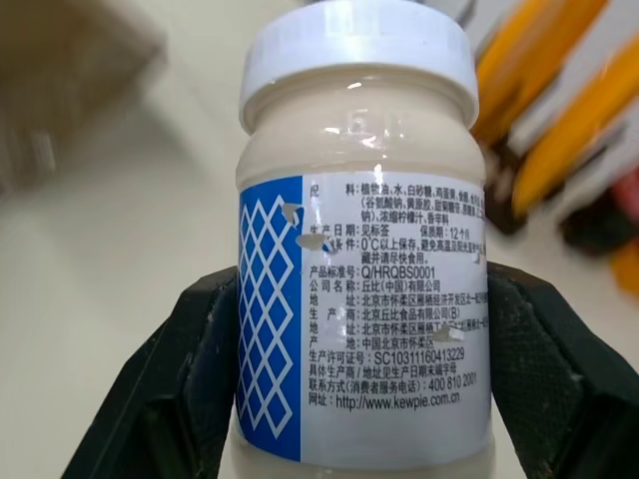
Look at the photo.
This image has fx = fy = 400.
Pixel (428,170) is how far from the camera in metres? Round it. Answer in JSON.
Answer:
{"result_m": 0.07}
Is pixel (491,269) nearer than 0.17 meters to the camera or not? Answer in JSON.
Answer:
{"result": true}
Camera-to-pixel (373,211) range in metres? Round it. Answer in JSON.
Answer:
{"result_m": 0.07}
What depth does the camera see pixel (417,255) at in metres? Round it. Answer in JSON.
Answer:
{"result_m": 0.07}
